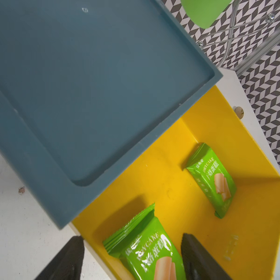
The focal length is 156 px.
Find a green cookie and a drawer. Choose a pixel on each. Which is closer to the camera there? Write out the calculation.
Green cookie: at (147, 252), depth ≈ 15.3 cm
Drawer: at (167, 174), depth ≈ 20.8 cm
Depths: 15.3 < 20.8
Answer: green cookie
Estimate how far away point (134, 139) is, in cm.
10.9
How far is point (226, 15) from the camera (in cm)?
49.7
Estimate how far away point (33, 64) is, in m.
0.10
